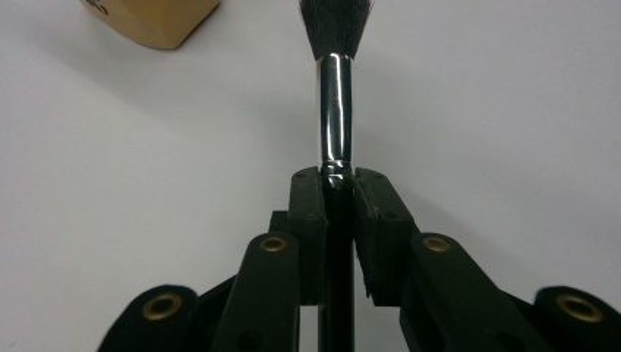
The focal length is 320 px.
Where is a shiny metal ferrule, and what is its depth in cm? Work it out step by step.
Position in the image: (334, 62)
Edge pixels: (334, 53), (334, 175)
Span in the image = 175 - 53 = 122 px
Real span ≈ 3.4 cm
Distance from the camera = focal length × real span / span in the image = 320 × 3.4 / 122 = 8.9 cm
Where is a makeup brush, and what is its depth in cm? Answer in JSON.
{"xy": [334, 18], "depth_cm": 8.7}
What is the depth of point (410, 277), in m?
0.069
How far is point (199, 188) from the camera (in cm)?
15.5
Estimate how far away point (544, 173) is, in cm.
15.6
